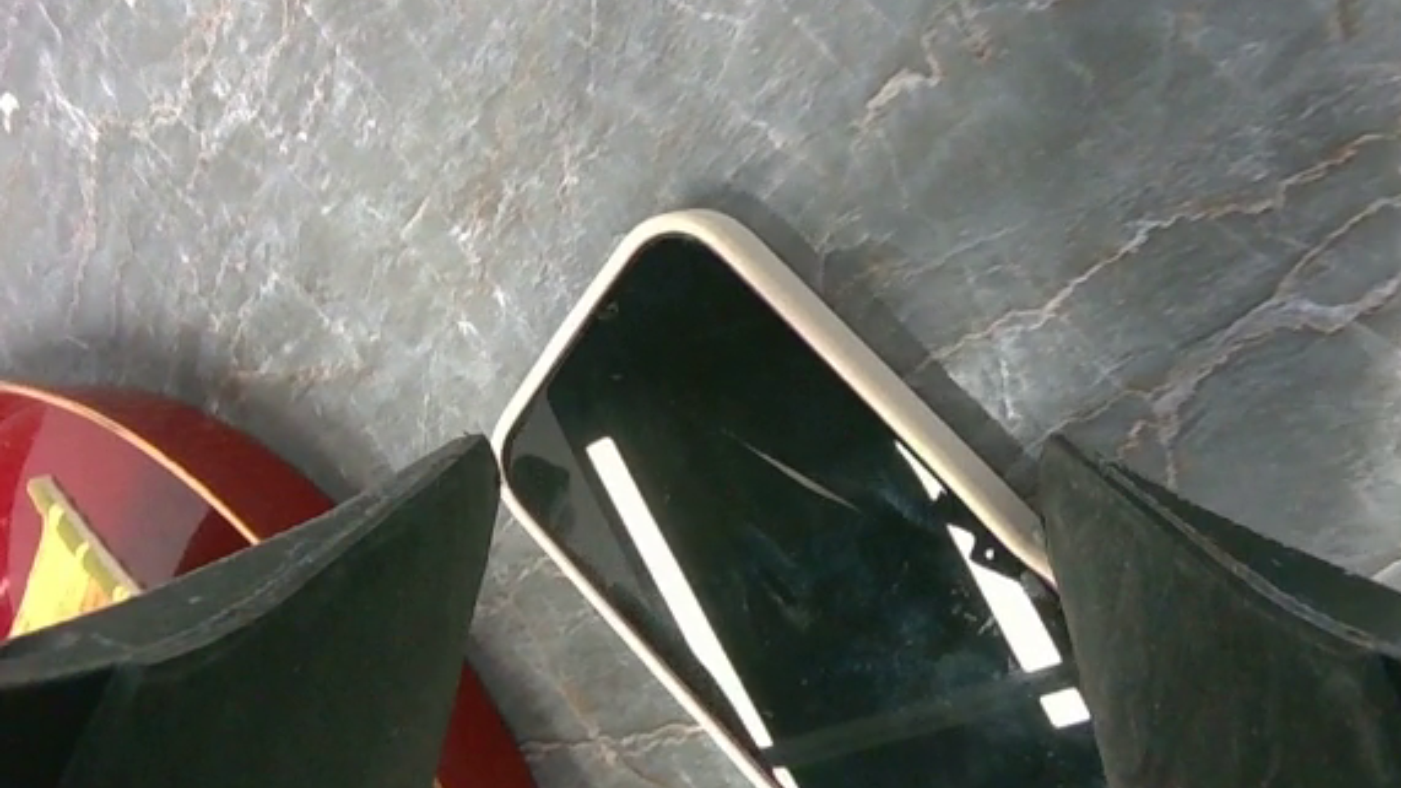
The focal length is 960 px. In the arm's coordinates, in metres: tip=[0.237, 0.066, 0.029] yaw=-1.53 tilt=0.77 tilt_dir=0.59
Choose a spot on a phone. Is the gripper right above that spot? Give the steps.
Phone: pixel (788, 536)
Where the gripper would land: (797, 436)
Offset right in the picture ≈ -0.002 m
Offset up in the picture ≈ -0.018 m
Picture right, in the arm's axes = (cos(yaw), sin(yaw)) = (cos(-1.53), sin(-1.53)) = (0.041, -0.999)
Picture up, in the arm's axes = (-sin(yaw), cos(yaw)) = (0.999, 0.041)
Move = offset right * picture right + offset up * picture up = -0.002 * (0.041, -0.999) + (-0.018) * (0.999, 0.041) = (-0.018, 0.001) m
Goal = tip + move = (0.237, 0.066) + (-0.018, 0.001) = (0.219, 0.067) m
Length of the move = sqrt((-0.018)^2 + 0.001^2) = 0.018 m
Lined up (within 0.02 m)? 0.018 < 0.02, so yes
